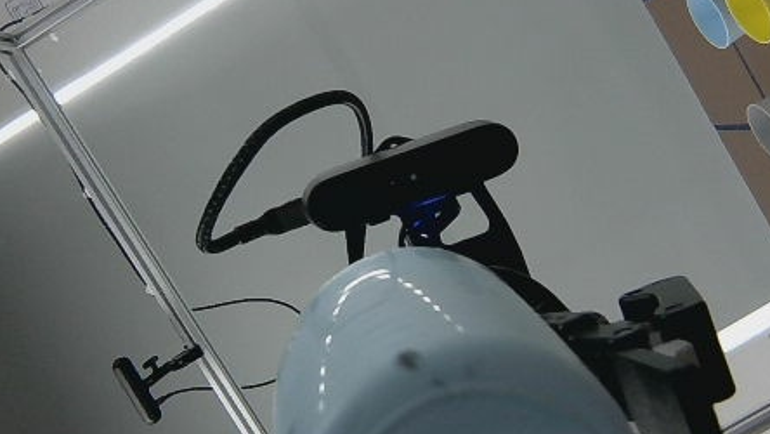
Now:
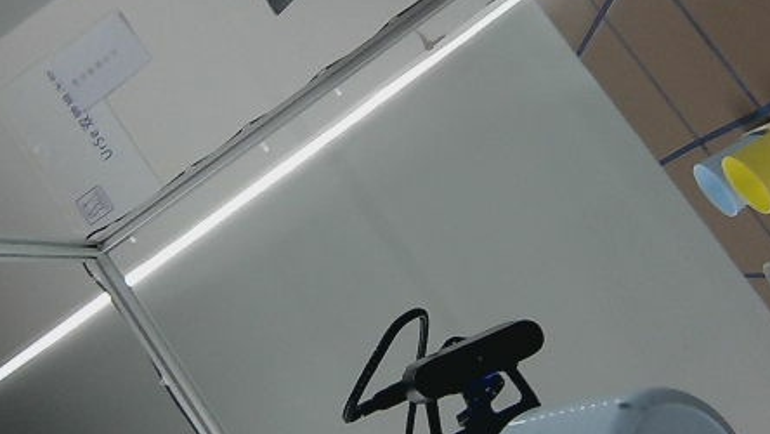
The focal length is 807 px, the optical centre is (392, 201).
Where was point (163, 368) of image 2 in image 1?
[87, 181]
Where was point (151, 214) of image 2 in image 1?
[75, 10]
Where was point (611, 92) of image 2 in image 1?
out of view
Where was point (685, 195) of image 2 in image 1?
[669, 40]
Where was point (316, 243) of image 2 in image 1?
[266, 71]
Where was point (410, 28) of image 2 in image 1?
out of view
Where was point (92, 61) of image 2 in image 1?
out of view
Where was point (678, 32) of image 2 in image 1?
out of view
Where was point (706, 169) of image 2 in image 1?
out of view
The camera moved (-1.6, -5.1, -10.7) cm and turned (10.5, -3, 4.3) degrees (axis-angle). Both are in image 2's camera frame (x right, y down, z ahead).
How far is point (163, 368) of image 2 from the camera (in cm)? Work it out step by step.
In image 1: (87, 181)
Lens distortion: small
Without the rotation = (87, 181) rotated by (-10.5, 3, -4.3) degrees = (135, 350)
Parallax in x = 135 − 163 = -28 px
Pixels from centre = 135 − 392 = -257 px
Depth = (focal length × move right − pixels from centre × move ahead) / parallax = (807 × (-1.6) − (-257) × (-10.7)) / (-28) = (-1291.2 − 2749.9) / (-28) = -4041.1 / (-28) = 144.3 cm
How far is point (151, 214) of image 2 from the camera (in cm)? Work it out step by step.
In image 1: (75, 10)
Lens distortion: small
Without the rotation = (75, 10) rotated by (-10.5, 3, -4.3) degrees = (122, 185)
Parallax in x = 122 − 151 = -29 px
Pixels from centre = 122 − 392 = -270 px
Depth = (focal length × move right − pixels from centre × move ahead) / parallax = (807 × (-1.6) − (-270) × (-10.7)) / (-29) = (-1291.2 − 2889) / (-29) = -4180.2 / (-29) = 144.1 cm
